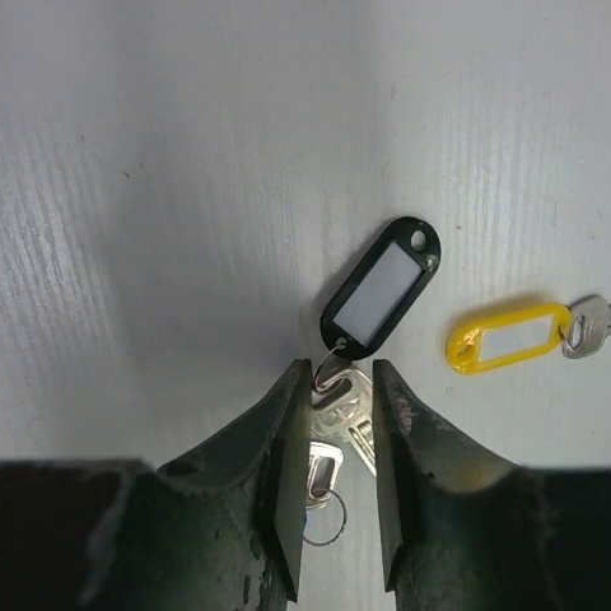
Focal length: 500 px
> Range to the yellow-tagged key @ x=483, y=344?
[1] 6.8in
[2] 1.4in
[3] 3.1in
1
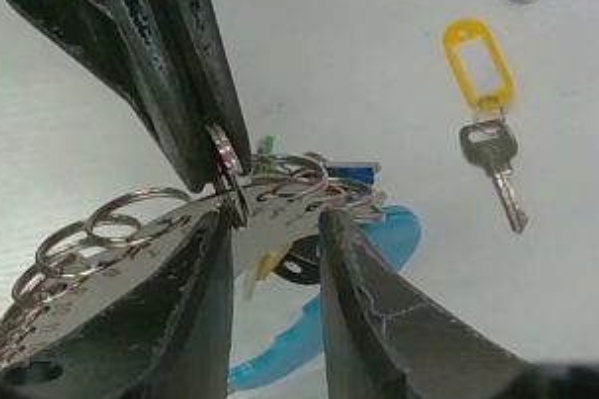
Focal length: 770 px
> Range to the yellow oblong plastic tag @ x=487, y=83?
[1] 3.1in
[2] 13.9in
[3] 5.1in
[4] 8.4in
2
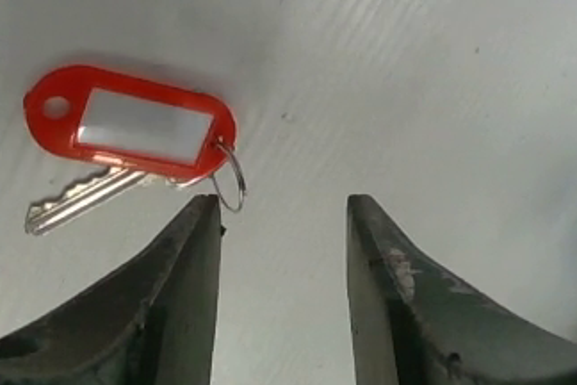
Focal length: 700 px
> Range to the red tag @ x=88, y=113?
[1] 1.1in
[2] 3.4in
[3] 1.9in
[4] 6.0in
4
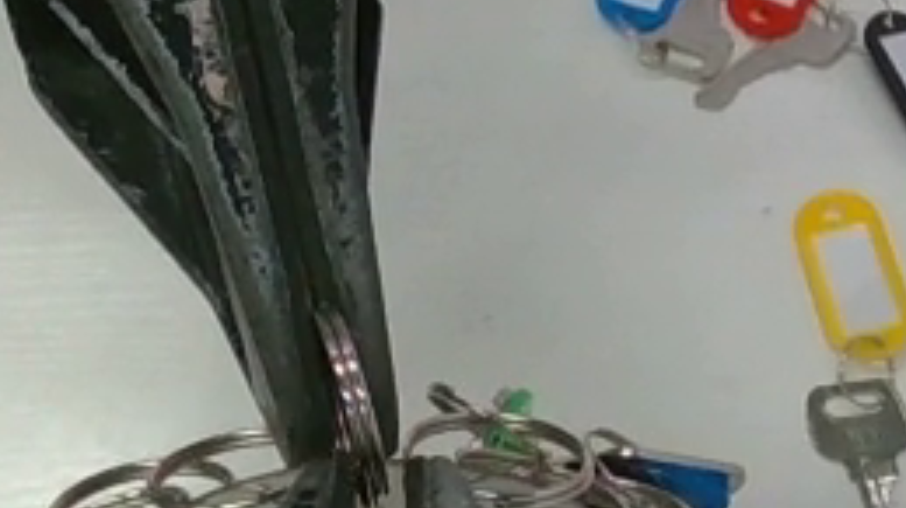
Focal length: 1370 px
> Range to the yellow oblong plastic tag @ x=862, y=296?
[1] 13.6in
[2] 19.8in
1
